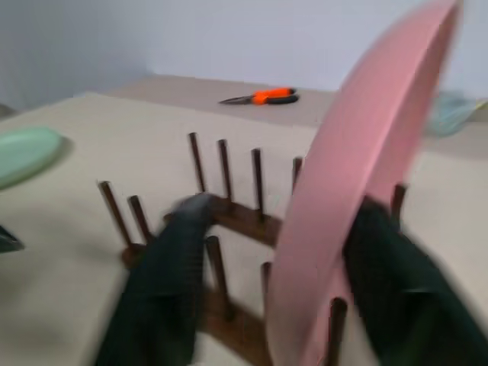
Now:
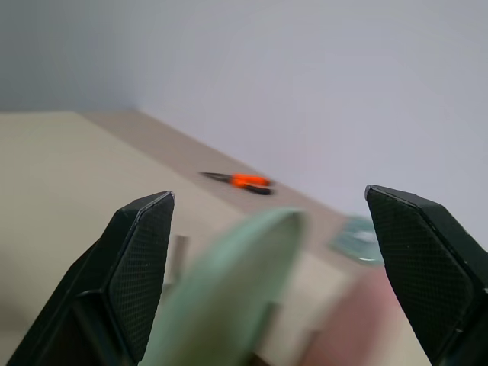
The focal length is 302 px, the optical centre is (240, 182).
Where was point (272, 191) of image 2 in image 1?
[297, 97]
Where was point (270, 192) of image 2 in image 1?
[296, 98]
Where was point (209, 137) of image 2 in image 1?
[222, 69]
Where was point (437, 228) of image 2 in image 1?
on the gripper
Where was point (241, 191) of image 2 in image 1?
[266, 106]
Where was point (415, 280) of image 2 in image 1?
on the gripper
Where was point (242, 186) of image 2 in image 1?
[265, 101]
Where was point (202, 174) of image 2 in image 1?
[223, 103]
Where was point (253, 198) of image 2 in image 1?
[280, 108]
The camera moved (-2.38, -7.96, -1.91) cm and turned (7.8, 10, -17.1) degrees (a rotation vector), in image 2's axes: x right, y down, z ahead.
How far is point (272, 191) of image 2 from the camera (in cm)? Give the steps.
Same point in image 1: (297, 97)
Lens distortion: small
Without the rotation = (297, 97) rotated by (-7.8, -10, 17.1) degrees = (259, 153)
Parallax in y = 153 - 191 = -38 px
Pixels from centre = 153 - 182 = -29 px
Depth = (focal length * move down - pixels from centre * move ahead) / parallax = (302 * (-7.96) - (-29) * (-1.91)) / (-38) = (-2403.92 - 55.39) / (-38) = -2459.31 / (-38) = 64.7 cm
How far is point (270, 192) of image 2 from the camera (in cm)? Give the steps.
Same point in image 1: (296, 98)
Lens distortion: small
Without the rotation = (296, 98) rotated by (-7.8, -10, 17.1) degrees = (258, 153)
Parallax in y = 153 - 192 = -39 px
Pixels from centre = 153 - 182 = -29 px
Depth = (focal length * move down - pixels from centre * move ahead) / parallax = (302 * (-7.96) - (-29) * (-1.91)) / (-39) = (-2403.92 - 55.39) / (-39) = -2459.31 / (-39) = 63.1 cm
